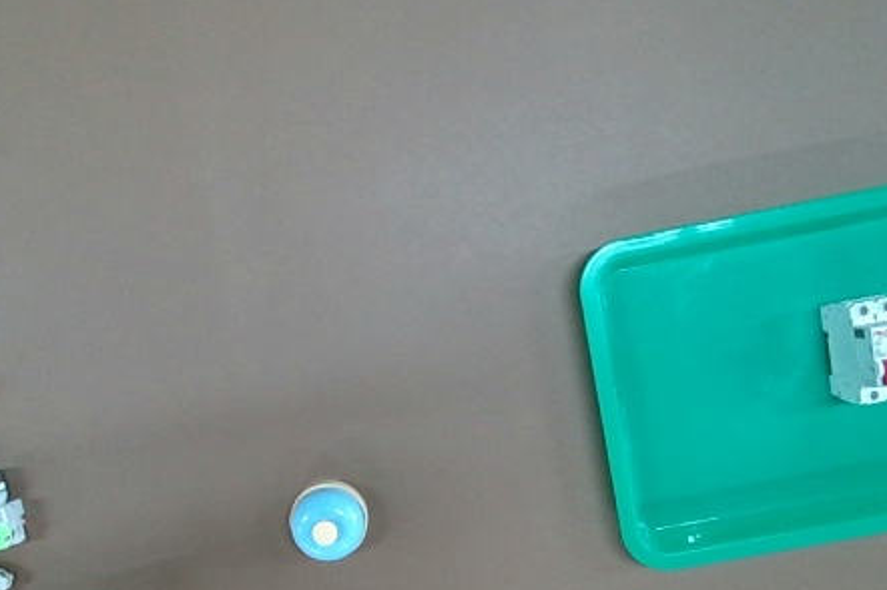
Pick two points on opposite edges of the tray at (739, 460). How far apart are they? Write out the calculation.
Real size ≈ 26.6 cm
Opposite edges: (791, 205), (850, 537)
Size in the image = √((850 − 791)² + (537 − 205)²) = 337 px
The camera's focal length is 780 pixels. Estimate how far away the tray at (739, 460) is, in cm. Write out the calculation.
Distance from the camera = focal length × real size ÷ size in the image = 780 × 26.6 ÷ 337 = 61.6 cm
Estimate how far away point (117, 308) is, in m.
0.637
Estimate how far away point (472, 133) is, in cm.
61.0
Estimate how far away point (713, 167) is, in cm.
60.6
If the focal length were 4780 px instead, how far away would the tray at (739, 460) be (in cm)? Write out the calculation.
Distance from the camera = focal length × real size ÷ size in the image = 4780 × 26.6 ÷ 337 = 377.3 cm
